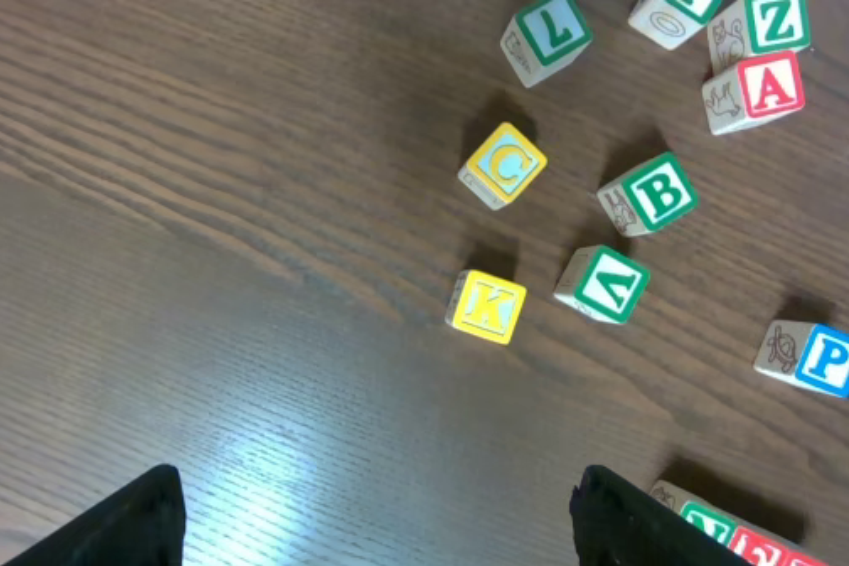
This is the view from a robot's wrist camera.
gripper approach distance the block seen at (502,167) (mm) ... 199
the wooden cube seen at (753,93) sideways correction (mm; use signs: + is right) ... 187
the block seen at (502,167) left or right of hand ... right
sideways alignment to the yellow-topped cube seen at (489,297) (mm; use signs: + is right) ... 57
